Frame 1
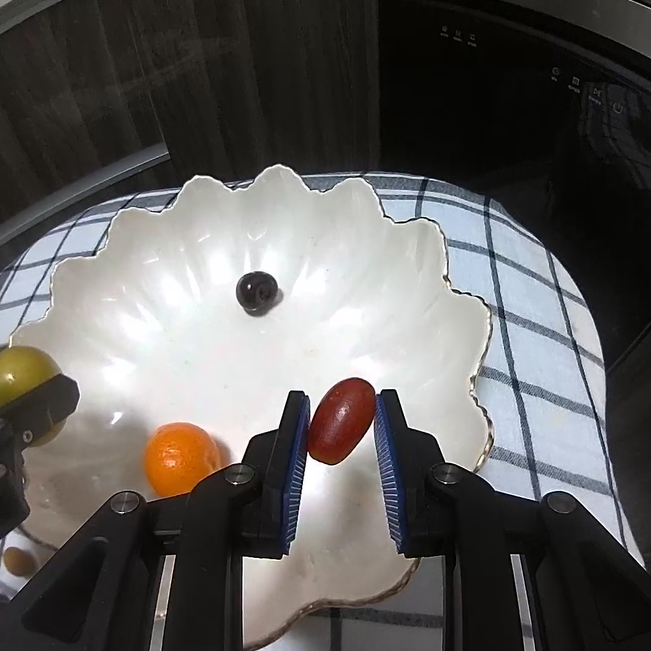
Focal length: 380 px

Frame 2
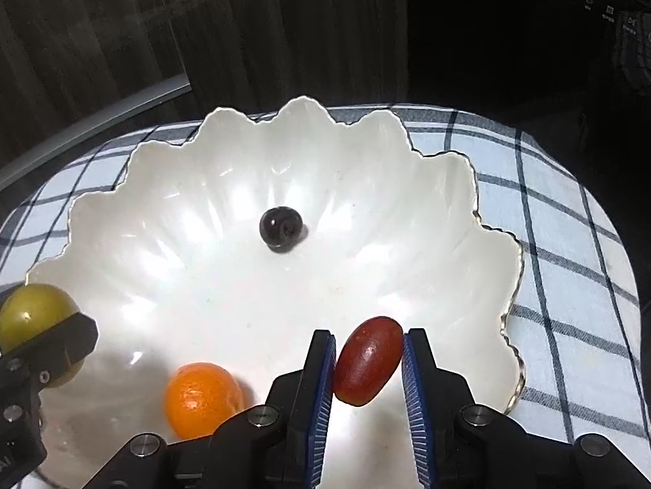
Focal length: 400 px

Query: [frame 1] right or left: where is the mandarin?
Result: left
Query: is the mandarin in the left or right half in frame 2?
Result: left
